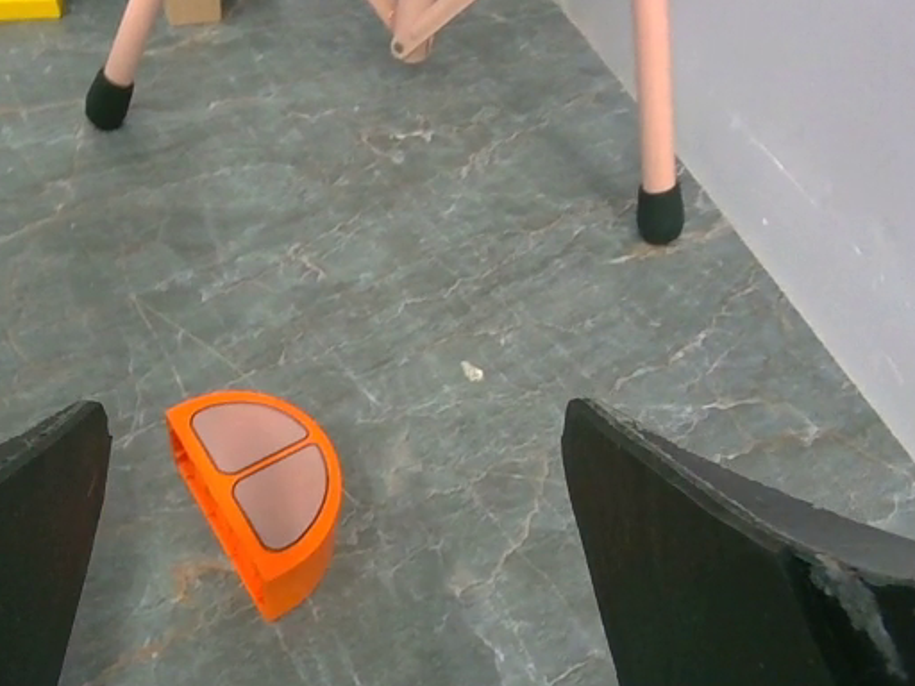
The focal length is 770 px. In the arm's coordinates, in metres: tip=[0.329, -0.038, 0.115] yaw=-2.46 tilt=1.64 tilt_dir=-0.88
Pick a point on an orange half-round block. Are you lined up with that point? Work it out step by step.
Orange half-round block: at (256, 460)
Going straight down, the gripper lands at: (317, 628)
Error right in the image ≈ -0.020 m
Error up in the image ≈ 0.036 m
Image right, in the arm's axes = (cos(yaw), sin(yaw)) = (cos(-2.46), sin(-2.46)) = (-0.777, -0.630)
Image up, in the arm's axes = (-sin(yaw), cos(yaw)) = (0.630, -0.777)
Move = error right · image right + error up · image up = -0.020 · (-0.777, -0.630) + 0.036 · (0.630, -0.777) = (0.038, -0.015) m
Target = tip + move = (0.329, -0.038) + (0.038, -0.015) = (0.367, -0.053) m
Distance to move = √(0.038² + (-0.015)²) = 0.041 m
Lined up (within 0.02 m)? 0.041 ≥ 0.02, so no
